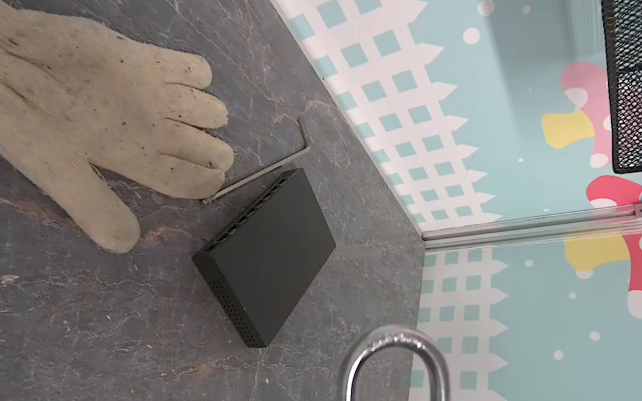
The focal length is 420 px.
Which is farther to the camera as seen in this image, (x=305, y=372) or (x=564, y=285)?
(x=564, y=285)

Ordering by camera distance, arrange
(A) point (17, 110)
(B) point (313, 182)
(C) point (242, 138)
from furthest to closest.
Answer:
(B) point (313, 182) → (C) point (242, 138) → (A) point (17, 110)

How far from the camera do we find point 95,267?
30.8 cm

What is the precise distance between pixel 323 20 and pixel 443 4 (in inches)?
6.09

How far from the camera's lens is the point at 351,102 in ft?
2.161

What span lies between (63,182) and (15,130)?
3.6cm

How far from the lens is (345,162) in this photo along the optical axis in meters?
0.605

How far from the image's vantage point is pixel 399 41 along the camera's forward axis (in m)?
0.560

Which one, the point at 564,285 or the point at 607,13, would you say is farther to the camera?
the point at 564,285

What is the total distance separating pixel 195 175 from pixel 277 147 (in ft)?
0.442

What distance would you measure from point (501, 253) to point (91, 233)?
69.9cm

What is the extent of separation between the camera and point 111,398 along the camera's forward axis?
0.980 ft

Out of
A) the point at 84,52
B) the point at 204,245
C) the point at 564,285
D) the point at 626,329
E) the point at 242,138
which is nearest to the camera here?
the point at 84,52

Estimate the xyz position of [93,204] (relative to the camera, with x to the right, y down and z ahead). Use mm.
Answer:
(-150, 5, 309)

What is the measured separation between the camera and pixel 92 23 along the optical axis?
1.068 feet

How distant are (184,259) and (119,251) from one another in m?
0.054

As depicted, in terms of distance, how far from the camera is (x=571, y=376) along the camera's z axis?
584 millimetres

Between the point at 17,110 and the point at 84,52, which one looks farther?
the point at 84,52

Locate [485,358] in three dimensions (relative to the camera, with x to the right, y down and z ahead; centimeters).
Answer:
(29.2, 26.2, 67.7)

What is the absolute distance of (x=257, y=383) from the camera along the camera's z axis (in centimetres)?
40.4

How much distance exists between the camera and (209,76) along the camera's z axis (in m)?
0.411

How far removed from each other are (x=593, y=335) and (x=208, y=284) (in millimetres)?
598

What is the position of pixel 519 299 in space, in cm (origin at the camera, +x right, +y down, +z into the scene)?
(36.6, 17.0, 70.3)
